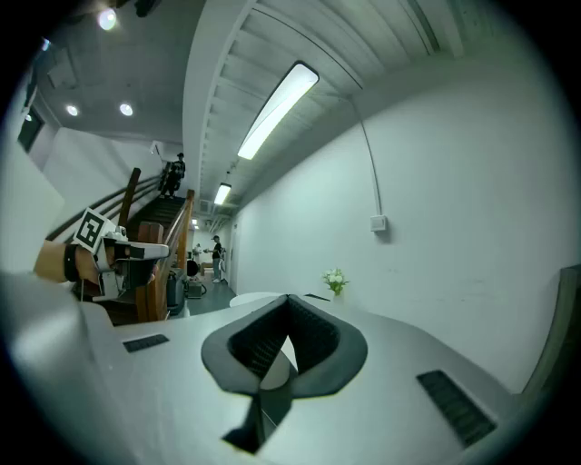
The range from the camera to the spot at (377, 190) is 77 cm.
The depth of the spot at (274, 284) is 164 cm.
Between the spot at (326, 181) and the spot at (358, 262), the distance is 73 cm.
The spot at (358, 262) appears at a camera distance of 83 cm.
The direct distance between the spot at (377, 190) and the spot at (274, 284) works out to 148 cm.
